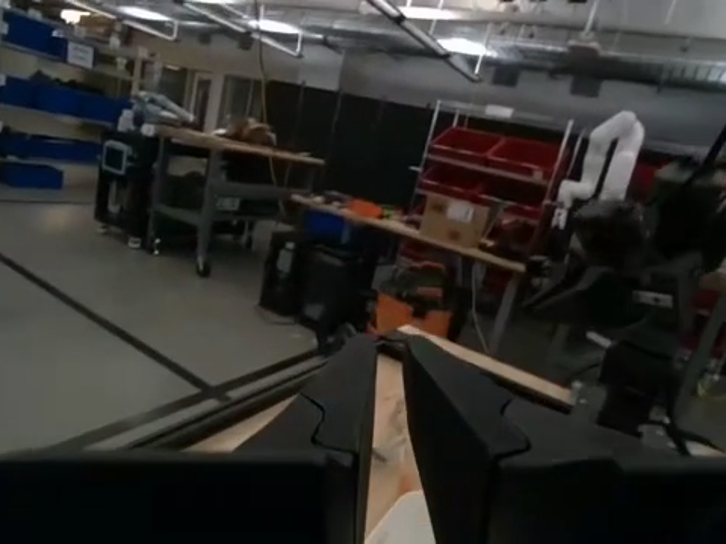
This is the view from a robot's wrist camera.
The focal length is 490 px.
Quick check: how far is the spot at (159,123) from the spot at (457,35), in m?
=> It's about 2.61 m.
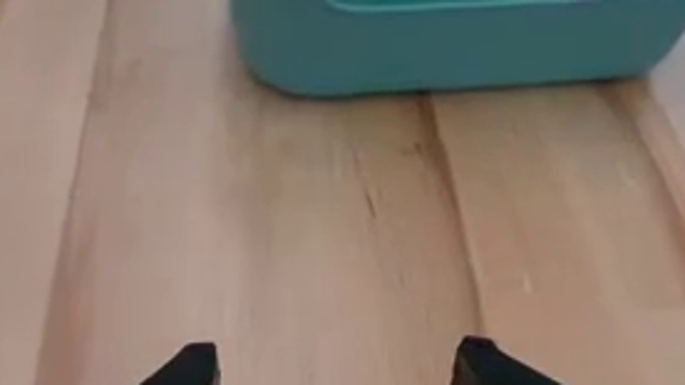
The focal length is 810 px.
Quick check: how far is the spot at (445,294) from the spot at (8,165), in m?
=> It's about 0.16 m.
